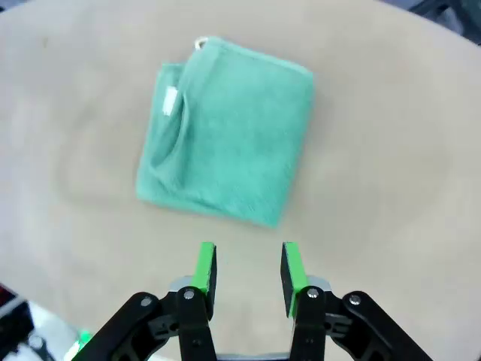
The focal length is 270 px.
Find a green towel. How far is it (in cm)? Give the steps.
Location: (224, 139)
Endpoints: (208, 212), (244, 48)
Size in the image = √((244 − 208)² + (212 − 48)²) = 168 px
True size ≈ 19.4 cm
Depth = focal length × true size / size in the image = 270 × 19.4 / 168 = 31.2 cm
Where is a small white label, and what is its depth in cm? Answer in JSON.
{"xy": [170, 94], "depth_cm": 30.7}
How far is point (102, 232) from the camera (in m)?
0.353
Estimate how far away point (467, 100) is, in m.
0.274
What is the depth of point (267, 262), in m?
0.335
